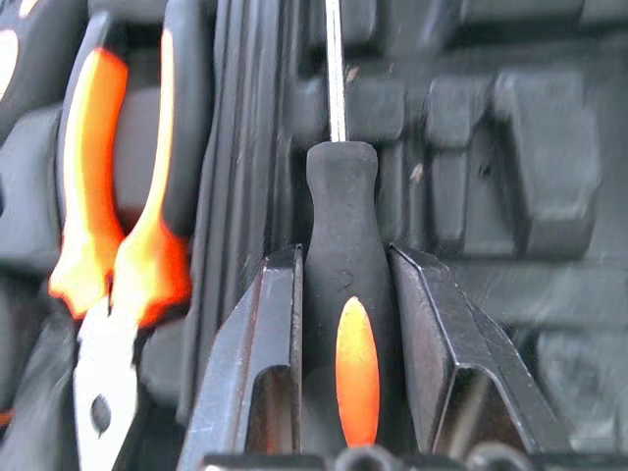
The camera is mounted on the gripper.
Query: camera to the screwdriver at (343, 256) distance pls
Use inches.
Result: 3.2 inches
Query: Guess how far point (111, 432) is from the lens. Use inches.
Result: 4.2 inches
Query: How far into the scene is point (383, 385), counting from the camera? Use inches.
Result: 3.0 inches
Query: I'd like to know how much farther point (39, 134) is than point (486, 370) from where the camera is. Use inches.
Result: 2.8 inches
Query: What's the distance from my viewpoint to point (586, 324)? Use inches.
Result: 3.8 inches
